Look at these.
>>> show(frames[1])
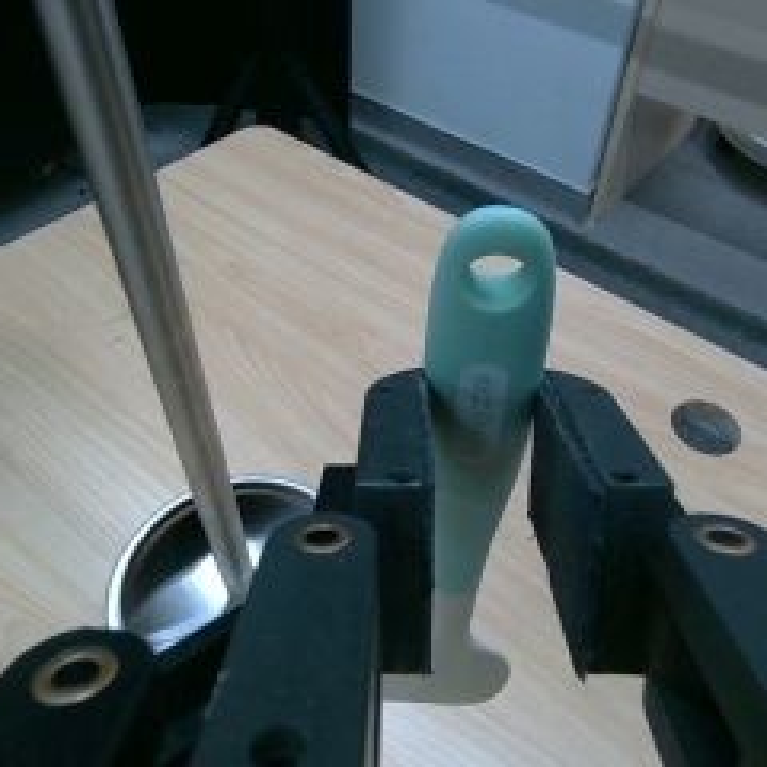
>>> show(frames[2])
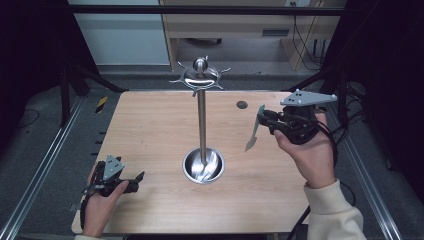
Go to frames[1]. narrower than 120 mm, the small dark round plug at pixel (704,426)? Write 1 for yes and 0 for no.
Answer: 1
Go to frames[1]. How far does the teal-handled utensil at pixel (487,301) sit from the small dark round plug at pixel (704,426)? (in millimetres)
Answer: 446 mm
